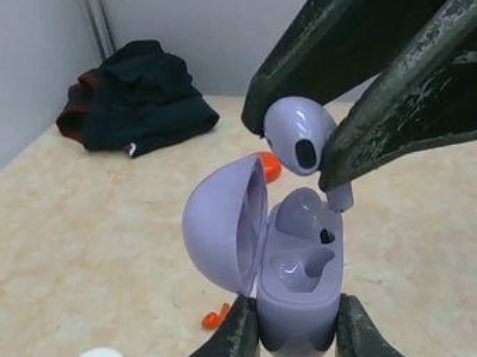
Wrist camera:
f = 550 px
depth from camera for the lid at pixel (x=223, y=229)
No need to be exact.
approximately 121 mm
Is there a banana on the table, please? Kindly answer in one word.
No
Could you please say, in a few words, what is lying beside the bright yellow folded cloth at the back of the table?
The cloth is dark, not yellow.
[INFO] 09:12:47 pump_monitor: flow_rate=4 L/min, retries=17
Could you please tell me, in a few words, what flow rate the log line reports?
4 L/min
How about the lid at pixel (x=223, y=229), does it exceed 48 mm across?
no
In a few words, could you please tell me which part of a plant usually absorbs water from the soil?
The roots
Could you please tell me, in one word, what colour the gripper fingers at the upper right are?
Black
